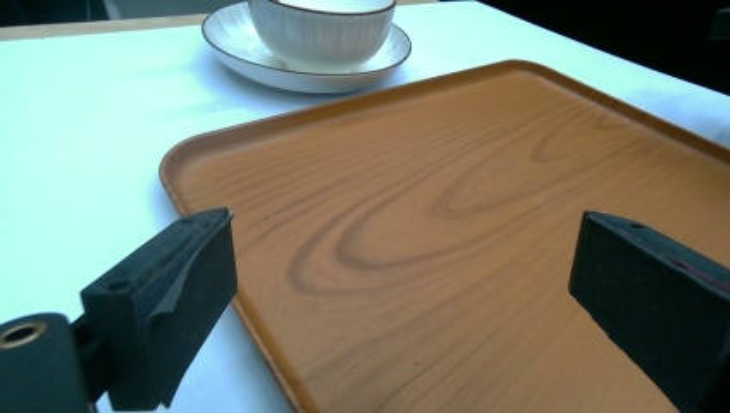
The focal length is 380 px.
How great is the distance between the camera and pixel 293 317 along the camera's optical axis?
15.8 cm

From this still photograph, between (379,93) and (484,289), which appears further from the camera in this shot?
(379,93)

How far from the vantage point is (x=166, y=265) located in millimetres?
67

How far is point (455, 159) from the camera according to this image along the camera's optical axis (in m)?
0.26

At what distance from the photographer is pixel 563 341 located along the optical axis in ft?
0.55

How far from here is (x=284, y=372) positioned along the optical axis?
0.460ft

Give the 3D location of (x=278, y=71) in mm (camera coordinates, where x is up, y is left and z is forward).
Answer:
(97, 62, 266)

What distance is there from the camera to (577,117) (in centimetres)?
33.5

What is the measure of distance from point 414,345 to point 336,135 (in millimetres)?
158

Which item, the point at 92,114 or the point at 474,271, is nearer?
the point at 474,271

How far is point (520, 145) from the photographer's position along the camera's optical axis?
28.8 centimetres

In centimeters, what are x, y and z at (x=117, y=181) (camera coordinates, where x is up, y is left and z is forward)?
(1.4, 13.9, 20.9)

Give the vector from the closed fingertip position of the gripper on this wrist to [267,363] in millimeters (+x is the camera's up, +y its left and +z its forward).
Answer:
(-49, 44, 19)

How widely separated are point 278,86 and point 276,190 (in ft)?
0.36

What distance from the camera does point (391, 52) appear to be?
33.9 centimetres

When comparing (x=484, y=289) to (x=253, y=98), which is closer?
(x=484, y=289)

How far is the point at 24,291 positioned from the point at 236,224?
89 mm

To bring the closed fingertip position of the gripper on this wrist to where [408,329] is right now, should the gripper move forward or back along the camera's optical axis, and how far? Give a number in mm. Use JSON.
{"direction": "forward", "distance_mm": 49}

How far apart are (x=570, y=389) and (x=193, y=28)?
0.44 metres

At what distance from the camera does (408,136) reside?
0.904 ft

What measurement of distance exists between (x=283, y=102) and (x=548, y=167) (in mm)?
207

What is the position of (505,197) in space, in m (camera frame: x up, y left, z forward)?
(0.006, -0.089, 0.239)

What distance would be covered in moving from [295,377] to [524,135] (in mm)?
254

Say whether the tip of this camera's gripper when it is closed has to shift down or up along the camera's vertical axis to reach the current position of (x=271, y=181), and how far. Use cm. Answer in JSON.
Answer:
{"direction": "up", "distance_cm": 2.2}

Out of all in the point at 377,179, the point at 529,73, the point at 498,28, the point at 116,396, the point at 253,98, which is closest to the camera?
the point at 116,396

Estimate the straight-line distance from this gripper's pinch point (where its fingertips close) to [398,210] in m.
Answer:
0.10

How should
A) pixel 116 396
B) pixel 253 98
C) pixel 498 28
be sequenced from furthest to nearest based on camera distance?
pixel 498 28 → pixel 253 98 → pixel 116 396
